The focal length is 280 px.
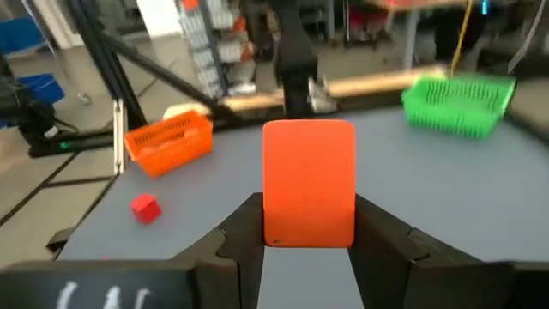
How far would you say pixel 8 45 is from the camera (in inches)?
116.81

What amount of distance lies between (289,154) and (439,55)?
3205 millimetres

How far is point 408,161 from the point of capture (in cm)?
43.2

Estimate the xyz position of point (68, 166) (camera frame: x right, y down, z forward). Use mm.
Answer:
(-1604, 90, 2130)

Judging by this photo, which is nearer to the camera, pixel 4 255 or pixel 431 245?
pixel 431 245

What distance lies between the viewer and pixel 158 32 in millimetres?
4115

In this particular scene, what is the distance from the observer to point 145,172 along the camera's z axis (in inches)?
20.54

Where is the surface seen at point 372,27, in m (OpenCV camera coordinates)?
(1.153, -1.505, 3.257)

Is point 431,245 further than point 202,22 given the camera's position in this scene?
No

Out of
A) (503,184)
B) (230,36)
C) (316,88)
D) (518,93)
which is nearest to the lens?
(503,184)

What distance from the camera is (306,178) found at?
0.090 metres

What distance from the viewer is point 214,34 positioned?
2.430m

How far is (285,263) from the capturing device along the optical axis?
320 millimetres

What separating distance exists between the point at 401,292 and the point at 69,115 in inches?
155.42

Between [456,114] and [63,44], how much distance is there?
216.31 inches

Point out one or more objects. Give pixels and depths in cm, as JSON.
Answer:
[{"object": "red block", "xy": [310, 182], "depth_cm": 9.0}]

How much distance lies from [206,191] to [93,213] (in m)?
0.184

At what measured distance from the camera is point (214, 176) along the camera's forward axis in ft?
1.560
